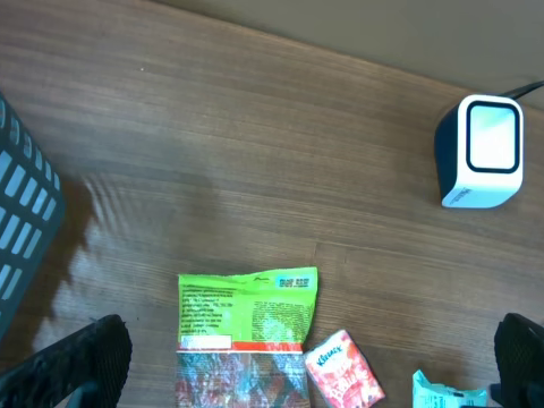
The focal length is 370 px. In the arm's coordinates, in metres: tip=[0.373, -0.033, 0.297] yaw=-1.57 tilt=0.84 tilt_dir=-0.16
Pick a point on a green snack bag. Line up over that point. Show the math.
Green snack bag: pixel (247, 312)
Where the gripper would land: (256, 343)
Error right in the picture ≈ -0.010 m
Error up in the picture ≈ 0.029 m
Picture right, in the arm's axes = (cos(yaw), sin(yaw)) = (cos(-1.57), sin(-1.57)) = (0.001, -1.000)
Picture up, in the arm's axes = (-sin(yaw), cos(yaw)) = (1.000, 0.001)
Move = error right × picture right + error up × picture up = -0.010 × (0.001, -1.000) + 0.029 × (1.000, 0.001) = (0.029, 0.010) m
New position = tip + move = (0.373, -0.033) + (0.029, 0.010) = (0.402, -0.023) m
Length of the move = √(0.029² + 0.010²) = 0.031 m
Lined up before the move (within 0.02 m)? 0.031 ≥ 0.02, so no
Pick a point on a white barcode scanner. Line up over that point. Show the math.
White barcode scanner: pixel (478, 134)
Where the gripper would land: (256, 343)
Error right in the picture ≈ 0.240 m
Error up in the picture ≈ 0.231 m
Picture right, in the arm's axes = (cos(yaw), sin(yaw)) = (cos(-1.57), sin(-1.57)) = (0.001, -1.000)
Picture up, in the arm's axes = (-sin(yaw), cos(yaw)) = (1.000, 0.001)
Move = error right × picture right + error up × picture up = 0.240 × (0.001, -1.000) + 0.231 × (1.000, 0.001) = (0.231, -0.240) m
New position = tip + move = (0.373, -0.033) + (0.231, -0.240) = (0.604, -0.273) m
Length of the move = √(0.231² + (-0.240)²) = 0.333 m
Lined up before the move (within 0.02 m)? 0.333 ≥ 0.02, so no
